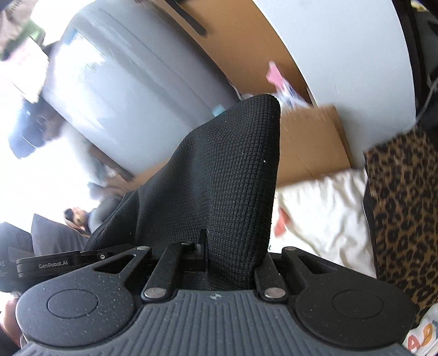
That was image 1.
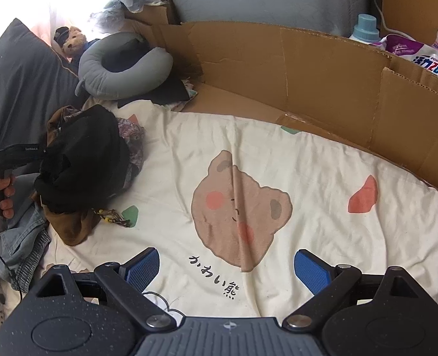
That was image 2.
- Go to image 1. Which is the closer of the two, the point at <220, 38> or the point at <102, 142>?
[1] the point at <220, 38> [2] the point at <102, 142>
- [1]
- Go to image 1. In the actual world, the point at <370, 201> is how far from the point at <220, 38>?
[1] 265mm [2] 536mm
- [2]
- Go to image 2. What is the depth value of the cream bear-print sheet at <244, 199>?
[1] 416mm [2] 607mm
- [1]
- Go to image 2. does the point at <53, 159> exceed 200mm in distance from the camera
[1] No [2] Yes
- [2]
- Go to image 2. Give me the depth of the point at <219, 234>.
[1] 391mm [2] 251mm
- [1]
